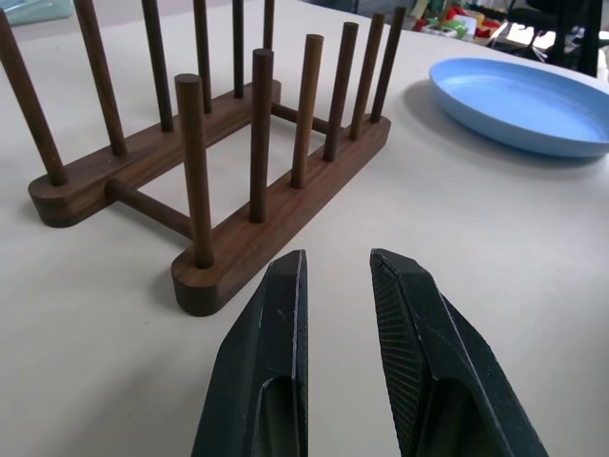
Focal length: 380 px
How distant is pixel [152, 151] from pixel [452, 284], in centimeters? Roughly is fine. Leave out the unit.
19
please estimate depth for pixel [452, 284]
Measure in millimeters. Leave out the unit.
199
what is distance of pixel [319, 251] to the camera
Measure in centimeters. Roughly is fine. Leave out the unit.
21
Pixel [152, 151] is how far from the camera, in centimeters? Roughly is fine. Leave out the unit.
23
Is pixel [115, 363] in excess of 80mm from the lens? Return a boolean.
true
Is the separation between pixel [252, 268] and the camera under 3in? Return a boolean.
false
